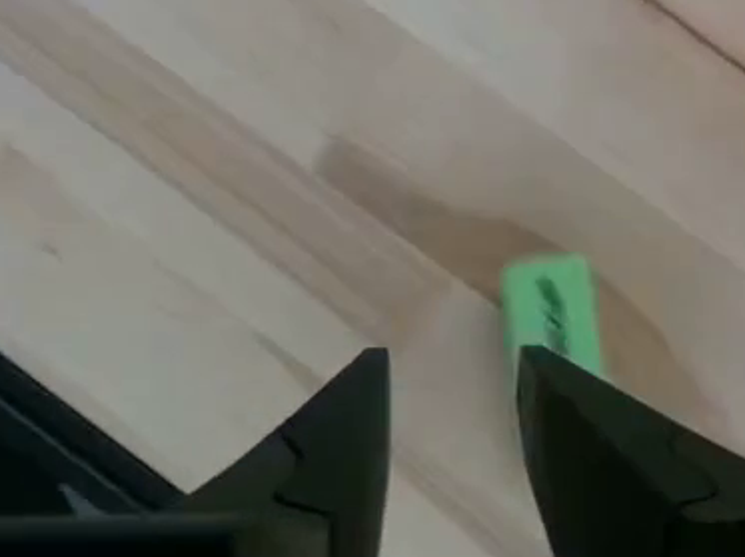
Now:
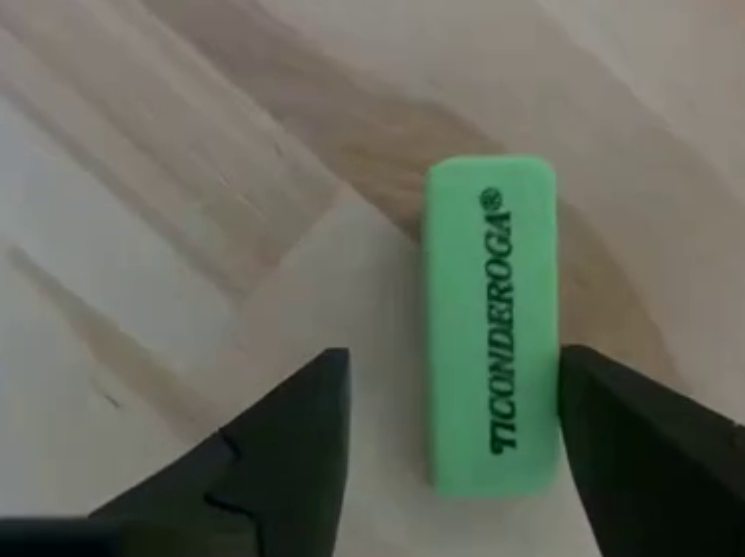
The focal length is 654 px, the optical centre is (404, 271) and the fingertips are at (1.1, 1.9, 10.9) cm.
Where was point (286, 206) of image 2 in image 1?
[415, 291]
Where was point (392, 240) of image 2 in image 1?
[489, 312]
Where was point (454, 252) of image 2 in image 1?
[524, 321]
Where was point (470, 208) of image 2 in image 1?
[531, 291]
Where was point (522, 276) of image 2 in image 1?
[575, 336]
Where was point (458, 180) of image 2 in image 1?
[522, 272]
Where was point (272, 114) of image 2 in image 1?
[402, 236]
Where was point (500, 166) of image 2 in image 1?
[550, 261]
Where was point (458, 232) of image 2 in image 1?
[525, 307]
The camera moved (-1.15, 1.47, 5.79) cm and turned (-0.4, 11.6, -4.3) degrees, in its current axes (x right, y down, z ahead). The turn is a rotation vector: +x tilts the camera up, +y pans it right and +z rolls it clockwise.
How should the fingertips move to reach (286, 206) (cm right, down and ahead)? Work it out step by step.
Same point in image 1: (415, 291)
Lens distortion: small
Without the rotation = (415, 291) rotated by (0.4, -11.6, 4.3) degrees = (280, 282)
Parallax in y = 282 - 206 = 76 px
Pixels from centre = 282 - 271 = 11 px
Depth = (focal length * move down - pixels from centre * move ahead) / parallax = (654 * 1.47 - 11 * 5.79) / 76 = (961.38 - 63.69) / 76 = 897.69 / 76 = 11.8 cm
Right of the camera = (x - centre x) * depth / focal length = (286 - 404) * 11.8 / 654 = -2.1 cm
Down from the camera = (y - centre y) * depth / focal length = (206 - 271) * 11.8 / 654 = -1.2 cm
Offset = (right, down, depth) - fingertips = (-2.1, -1.2, 11.8) - (1.1, 1.9, 10.9) = (-3.2, -3.1, 0.9) cm
Between the fingers? no
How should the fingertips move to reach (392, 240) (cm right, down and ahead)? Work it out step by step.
Same point in image 1: (489, 312)
Lens distortion: small
Without the rotation = (489, 312) rotated by (0.4, -11.6, 4.3) degrees = (353, 308)
Parallax in y = 308 - 240 = 68 px
Pixels from centre = 308 - 271 = 37 px
Depth = (focal length * move down - pixels from centre * move ahead) / parallax = (654 * 1.47 - 37 * 5.79) / 68 = (961.38 - 214.23) / 68 = 747.15 / 68 = 11.0 cm
Right of the camera = (x - centre x) * depth / focal length = (392 - 404) * 11.0 / 654 = -0.2 cm
Down from the camera = (y - centre y) * depth / focal length = (240 - 271) * 11.0 / 654 = -0.5 cm
Offset = (right, down, depth) - fingertips = (-0.2, -0.5, 11.0) - (1.1, 1.9, 10.9) = (-1.3, -2.4, 0.1) cm
Between the fingers? no
